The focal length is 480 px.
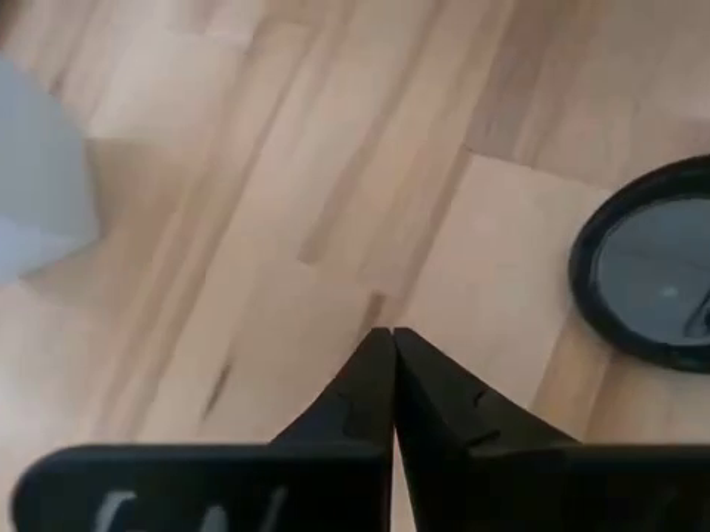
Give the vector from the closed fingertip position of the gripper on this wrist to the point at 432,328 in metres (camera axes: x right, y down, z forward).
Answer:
(0.014, -0.001, 0.035)

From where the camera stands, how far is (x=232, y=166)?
0.179m

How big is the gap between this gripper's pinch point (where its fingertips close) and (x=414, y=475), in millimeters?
31

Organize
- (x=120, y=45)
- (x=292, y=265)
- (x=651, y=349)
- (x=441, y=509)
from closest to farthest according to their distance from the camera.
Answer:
(x=441, y=509)
(x=651, y=349)
(x=292, y=265)
(x=120, y=45)

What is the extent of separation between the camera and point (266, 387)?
158mm

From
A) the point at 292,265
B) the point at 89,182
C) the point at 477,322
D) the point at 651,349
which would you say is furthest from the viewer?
the point at 89,182

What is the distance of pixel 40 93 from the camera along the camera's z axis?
0.178 m

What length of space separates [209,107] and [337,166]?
0.206 ft

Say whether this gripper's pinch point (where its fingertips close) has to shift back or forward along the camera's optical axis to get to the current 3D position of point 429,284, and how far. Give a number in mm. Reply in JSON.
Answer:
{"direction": "forward", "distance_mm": 38}

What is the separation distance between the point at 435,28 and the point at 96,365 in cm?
17.5

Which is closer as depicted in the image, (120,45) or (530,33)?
(530,33)

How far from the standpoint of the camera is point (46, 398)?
0.186 meters

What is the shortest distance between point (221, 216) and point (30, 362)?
10.2cm

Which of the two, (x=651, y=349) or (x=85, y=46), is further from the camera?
(x=85, y=46)

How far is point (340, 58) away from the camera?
17.3 centimetres

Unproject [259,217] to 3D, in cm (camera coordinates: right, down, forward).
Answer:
(-3.4, -1.7, 17.1)

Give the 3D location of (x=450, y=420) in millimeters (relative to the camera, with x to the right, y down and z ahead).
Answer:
(13, 21, 65)

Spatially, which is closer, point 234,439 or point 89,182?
point 234,439

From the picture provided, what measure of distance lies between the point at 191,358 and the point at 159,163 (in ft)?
0.261

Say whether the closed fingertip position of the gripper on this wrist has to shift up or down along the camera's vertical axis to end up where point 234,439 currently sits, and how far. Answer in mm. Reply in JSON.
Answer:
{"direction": "down", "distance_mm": 38}

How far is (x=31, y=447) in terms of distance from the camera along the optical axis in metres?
0.183

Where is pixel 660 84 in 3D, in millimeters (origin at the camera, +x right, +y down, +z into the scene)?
(88, -52, 138)

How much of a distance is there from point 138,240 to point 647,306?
17.3 centimetres

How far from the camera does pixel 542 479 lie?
40 mm

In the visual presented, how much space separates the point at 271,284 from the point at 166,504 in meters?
0.132

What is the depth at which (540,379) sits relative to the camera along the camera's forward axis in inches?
5.24

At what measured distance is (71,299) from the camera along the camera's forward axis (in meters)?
0.191
